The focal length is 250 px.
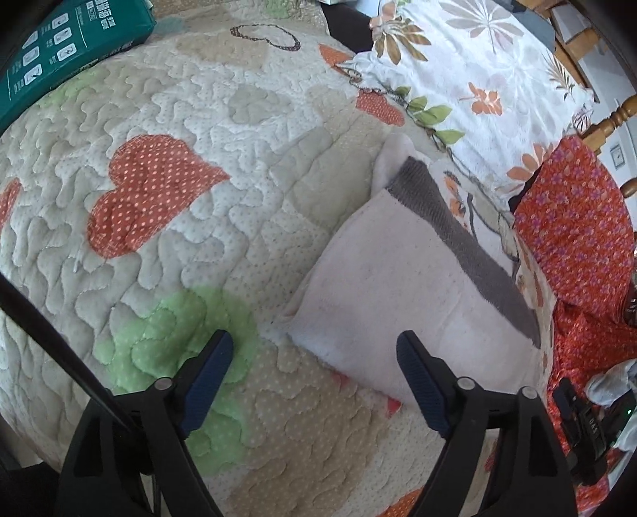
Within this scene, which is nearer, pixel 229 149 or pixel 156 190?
pixel 156 190

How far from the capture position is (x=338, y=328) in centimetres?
14.0

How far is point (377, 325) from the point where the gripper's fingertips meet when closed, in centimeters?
4.4

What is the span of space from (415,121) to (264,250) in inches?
13.54

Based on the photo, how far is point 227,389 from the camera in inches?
4.13

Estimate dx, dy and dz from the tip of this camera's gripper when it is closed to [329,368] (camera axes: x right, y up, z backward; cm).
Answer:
(0.8, -2.6, -0.5)

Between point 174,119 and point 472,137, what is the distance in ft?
1.376

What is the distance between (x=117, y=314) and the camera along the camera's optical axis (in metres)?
0.089

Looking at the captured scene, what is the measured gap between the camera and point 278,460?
10.1cm

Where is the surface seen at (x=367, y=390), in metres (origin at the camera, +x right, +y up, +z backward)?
(0.034, -0.082, -0.143)

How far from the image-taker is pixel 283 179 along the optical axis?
0.167 m

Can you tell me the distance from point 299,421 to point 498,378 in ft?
0.801

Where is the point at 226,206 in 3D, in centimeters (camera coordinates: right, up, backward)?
(-5.3, 3.6, -13.7)

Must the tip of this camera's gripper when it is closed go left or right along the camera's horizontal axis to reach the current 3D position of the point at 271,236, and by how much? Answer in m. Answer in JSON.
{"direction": "left", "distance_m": 0.027}

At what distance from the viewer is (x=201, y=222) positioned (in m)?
0.126

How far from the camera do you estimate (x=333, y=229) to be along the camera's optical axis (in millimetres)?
178

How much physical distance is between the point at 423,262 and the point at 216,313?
154mm

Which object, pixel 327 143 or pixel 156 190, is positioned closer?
pixel 156 190

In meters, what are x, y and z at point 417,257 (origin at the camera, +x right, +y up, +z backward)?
(0.080, 0.007, -0.180)

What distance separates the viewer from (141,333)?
0.093 m

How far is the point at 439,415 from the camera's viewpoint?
0.062 m

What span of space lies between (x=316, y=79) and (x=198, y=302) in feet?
0.939

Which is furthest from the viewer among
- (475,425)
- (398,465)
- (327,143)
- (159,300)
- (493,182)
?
(493,182)

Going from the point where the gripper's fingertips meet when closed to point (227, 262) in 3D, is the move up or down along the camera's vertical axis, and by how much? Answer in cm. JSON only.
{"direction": "up", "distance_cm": 3.7}

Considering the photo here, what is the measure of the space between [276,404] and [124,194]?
0.147 metres

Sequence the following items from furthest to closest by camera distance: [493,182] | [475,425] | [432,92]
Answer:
[493,182] > [432,92] > [475,425]

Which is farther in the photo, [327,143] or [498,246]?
[498,246]
